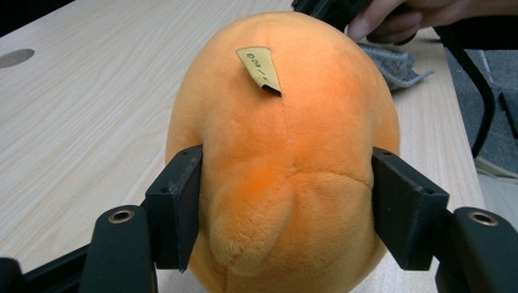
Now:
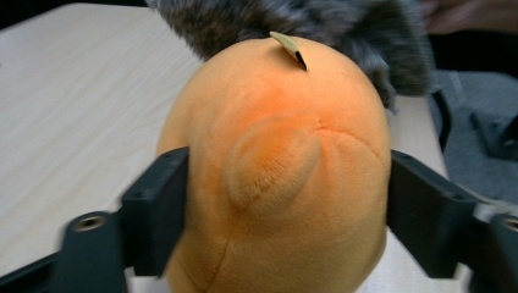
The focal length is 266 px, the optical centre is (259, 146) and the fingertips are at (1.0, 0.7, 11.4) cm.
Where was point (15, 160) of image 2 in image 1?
[58, 138]
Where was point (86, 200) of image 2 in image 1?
[124, 174]
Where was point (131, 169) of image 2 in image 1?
[162, 145]
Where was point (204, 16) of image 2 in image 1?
out of view
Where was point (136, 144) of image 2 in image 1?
[166, 122]
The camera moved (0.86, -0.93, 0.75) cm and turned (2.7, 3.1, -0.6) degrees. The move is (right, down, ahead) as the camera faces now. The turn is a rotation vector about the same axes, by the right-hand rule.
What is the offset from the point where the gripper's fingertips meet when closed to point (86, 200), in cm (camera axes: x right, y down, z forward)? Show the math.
In image 1: (124, 174)
Lens distortion: small
Corrected for the turn = (124, 174) rotated by (-2.7, -3.1, 0.6) degrees = (104, 186)
Shift in x = 104 - 86 = 18 px
Pixels from centre = 104 - 259 = -155 px
Depth = (focal length * move right - pixels from centre * move ahead) / shift = (266 * 0.86 - (-155) * 0.75) / 18 = (228.76 - (-116.25)) / 18 = 345.01 / 18 = 19.2 cm
Right of the camera: about -12.6 cm
Down from the camera: about 4.0 cm
From the fingertips = (right, down, depth) - fingertips = (-12.6, 4.0, 19.2) - (1.0, 0.7, 11.4) = (-13.6, 3.3, 7.8) cm
Would the fingertips close on that exact spot? no
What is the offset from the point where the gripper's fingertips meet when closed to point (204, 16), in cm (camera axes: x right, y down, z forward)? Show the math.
In image 1: out of view, so can't triangulate
Depth by eye: about 12.7 cm
Right of the camera = (x - centre x) * depth / focal length = (204 - 259) * 12.7 / 266 = -2.6 cm
Down from the camera = (y - centre y) * depth / focal length = (16 - 146) * 12.7 / 266 = -6.2 cm
From the fingertips = (right, down, depth) - fingertips = (-2.6, -6.2, 12.7) - (1.0, 0.7, 11.4) = (-3.6, -6.9, 1.3) cm
Would the fingertips close on that exact spot? no
